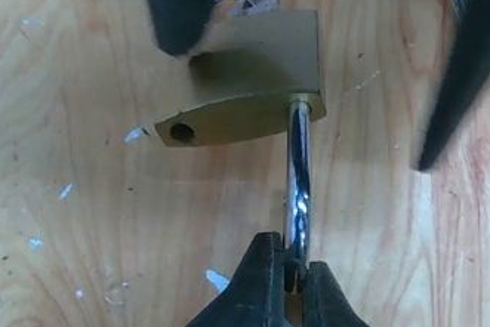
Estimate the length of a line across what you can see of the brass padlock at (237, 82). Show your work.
Actual size: about 2.9 cm
Opposite edges: (231, 17), (243, 141)
Size in the image = sqrt((243 - 231)^2 + (141 - 17)^2) = 125 px
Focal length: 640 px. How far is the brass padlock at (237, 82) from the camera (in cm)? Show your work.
Distance = focal length * actual size / size in the image = 640 * 2.9 / 125 = 14.8 cm
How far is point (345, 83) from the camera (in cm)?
16.6
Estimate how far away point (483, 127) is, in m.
0.167
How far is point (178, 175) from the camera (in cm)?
15.7
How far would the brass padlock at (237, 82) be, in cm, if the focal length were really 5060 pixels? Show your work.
Distance = focal length * actual size / size in the image = 5060 * 2.9 / 125 = 117.4 cm
